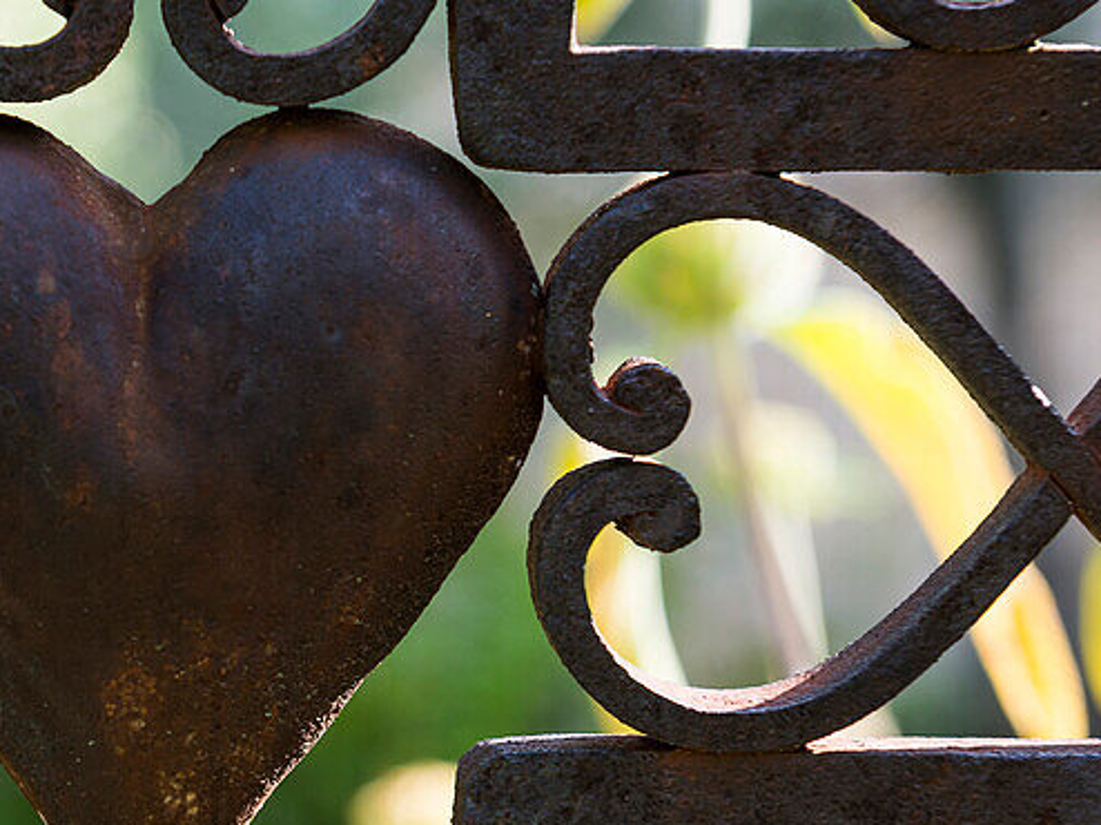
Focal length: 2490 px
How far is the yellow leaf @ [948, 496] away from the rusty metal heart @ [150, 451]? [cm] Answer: 22.7 cm or so.
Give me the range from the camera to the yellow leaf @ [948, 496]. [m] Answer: Roughly 0.520 m from the viewpoint.
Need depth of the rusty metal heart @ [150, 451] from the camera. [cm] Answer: It's about 36.2 cm away.
